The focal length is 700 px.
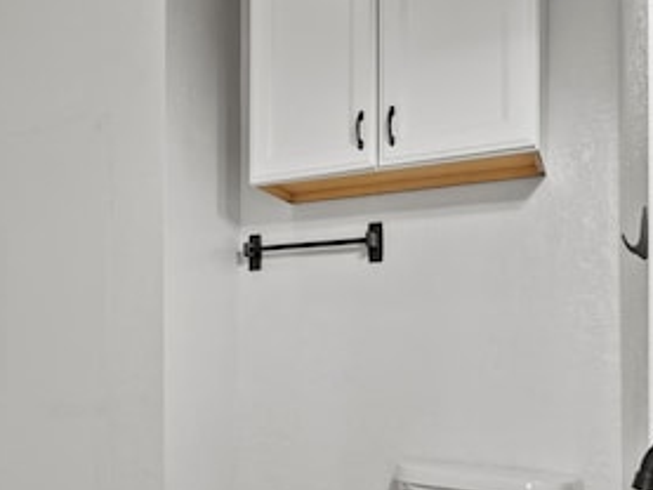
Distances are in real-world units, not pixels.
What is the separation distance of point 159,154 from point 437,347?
3.18 feet

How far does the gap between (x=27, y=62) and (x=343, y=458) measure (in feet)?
5.27

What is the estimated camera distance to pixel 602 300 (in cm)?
197

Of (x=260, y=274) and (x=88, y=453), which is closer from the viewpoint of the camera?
(x=88, y=453)

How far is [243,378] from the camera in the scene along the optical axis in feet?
7.46

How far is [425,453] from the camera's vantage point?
6.74ft

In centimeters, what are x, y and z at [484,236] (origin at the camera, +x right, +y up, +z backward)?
(42, 1, -210)

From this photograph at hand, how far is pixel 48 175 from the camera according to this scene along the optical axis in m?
2.10

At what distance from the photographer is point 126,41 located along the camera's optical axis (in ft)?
6.78

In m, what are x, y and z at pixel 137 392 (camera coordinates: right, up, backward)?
(-0.54, -0.42, -1.90)

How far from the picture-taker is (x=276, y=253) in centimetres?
229

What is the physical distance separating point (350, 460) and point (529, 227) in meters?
0.83

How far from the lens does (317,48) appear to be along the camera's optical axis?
2050 millimetres

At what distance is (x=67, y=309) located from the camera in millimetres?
2024

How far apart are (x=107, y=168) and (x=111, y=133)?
0.34ft

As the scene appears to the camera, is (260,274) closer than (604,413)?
No

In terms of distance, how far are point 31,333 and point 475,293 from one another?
4.36ft

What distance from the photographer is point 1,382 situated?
207cm

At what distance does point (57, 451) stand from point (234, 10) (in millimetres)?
1569

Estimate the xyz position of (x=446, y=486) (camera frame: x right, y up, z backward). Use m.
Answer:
(0.31, -0.64, -1.87)
